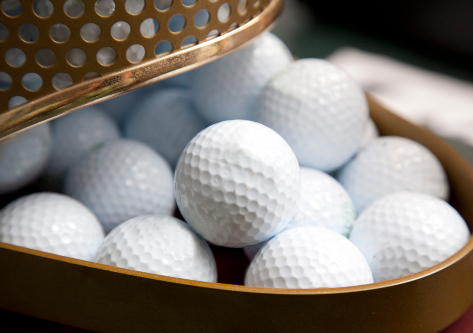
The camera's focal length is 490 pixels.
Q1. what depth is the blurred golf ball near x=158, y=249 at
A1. I'd estimate 16.9cm.

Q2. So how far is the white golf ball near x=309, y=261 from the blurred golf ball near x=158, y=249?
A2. The distance is about 5.1cm.

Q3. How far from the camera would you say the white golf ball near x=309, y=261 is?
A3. About 16.1cm from the camera.

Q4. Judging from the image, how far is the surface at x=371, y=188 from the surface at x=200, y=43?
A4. Somewhere around 9.7cm.

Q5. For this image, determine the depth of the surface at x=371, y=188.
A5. 21.5cm, roughly.

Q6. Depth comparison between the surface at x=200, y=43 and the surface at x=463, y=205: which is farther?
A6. The surface at x=463, y=205 is further.

